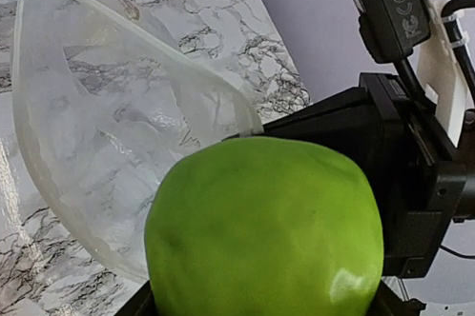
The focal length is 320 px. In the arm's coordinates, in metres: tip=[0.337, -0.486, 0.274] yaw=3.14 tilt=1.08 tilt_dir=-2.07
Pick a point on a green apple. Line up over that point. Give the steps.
Green apple: pixel (265, 236)
Going straight down, the gripper lands at: (262, 296)
Offset right in the image ≈ -0.020 m
Offset up in the image ≈ 0.016 m
Image right, in the arm's axes = (cos(yaw), sin(yaw)) = (cos(3.14), sin(3.14)) = (-1.000, 0.002)
Image up, in the arm's axes = (-sin(yaw), cos(yaw)) = (-0.002, -1.000)
Move = offset right × image right + offset up × image up = -0.020 × (-1.000, 0.002) + 0.016 × (-0.002, -1.000) = (0.020, -0.016) m
Goal = tip + move = (0.337, -0.486) + (0.020, -0.016) = (0.357, -0.502) m
Distance to move = √(0.020² + (-0.016)²) = 0.026 m
Lined up to begin with (within 0.02 m)? 0.026 ≥ 0.02, so no
